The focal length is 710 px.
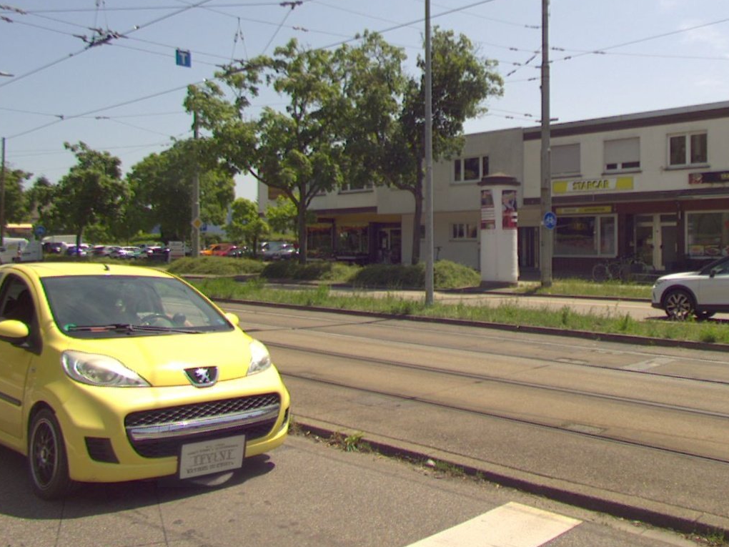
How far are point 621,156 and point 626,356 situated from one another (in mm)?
21799

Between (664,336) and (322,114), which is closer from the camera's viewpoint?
(664,336)

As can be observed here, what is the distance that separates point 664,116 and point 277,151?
58.3ft

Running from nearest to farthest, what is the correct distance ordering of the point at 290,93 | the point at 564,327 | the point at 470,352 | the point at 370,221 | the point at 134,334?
the point at 134,334 → the point at 470,352 → the point at 564,327 → the point at 290,93 → the point at 370,221

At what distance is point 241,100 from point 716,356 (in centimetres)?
2898

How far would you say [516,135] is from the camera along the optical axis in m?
33.3

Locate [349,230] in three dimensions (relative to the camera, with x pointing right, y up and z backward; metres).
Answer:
(-0.88, 2.68, -45.66)

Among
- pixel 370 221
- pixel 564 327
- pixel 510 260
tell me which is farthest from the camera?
pixel 370 221

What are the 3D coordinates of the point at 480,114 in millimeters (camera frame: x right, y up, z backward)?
(5178, 6888, -31085)

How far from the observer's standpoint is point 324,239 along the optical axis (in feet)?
164

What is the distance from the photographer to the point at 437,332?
13.0 m

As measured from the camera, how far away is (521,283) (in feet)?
94.9

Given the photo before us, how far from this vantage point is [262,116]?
103 feet

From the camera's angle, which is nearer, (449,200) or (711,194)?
(711,194)

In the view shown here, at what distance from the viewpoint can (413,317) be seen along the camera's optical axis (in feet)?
47.9

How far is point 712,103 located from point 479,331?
63.1ft

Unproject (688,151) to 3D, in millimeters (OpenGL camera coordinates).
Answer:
(13018, 4724, -27315)

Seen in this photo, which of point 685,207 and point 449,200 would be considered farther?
point 449,200

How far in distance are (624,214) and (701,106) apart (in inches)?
248

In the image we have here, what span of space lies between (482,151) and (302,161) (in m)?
9.17

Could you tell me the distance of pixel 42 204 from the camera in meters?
57.3

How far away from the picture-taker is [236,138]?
33.7m

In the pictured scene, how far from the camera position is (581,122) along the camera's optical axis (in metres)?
30.7
